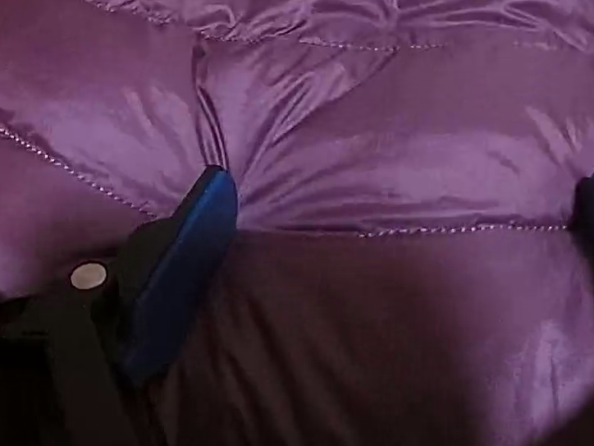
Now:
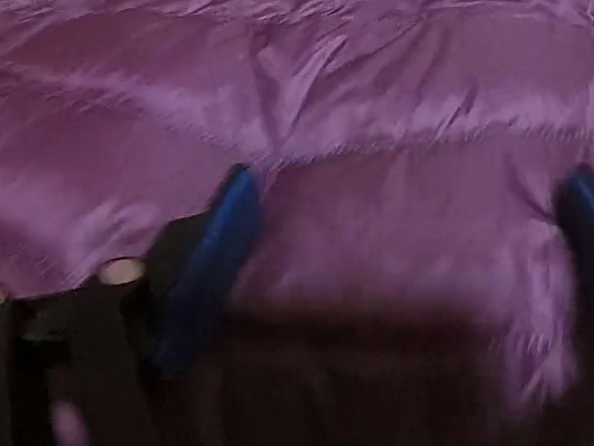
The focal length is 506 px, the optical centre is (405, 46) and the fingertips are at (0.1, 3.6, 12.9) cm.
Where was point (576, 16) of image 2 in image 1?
[588, 43]
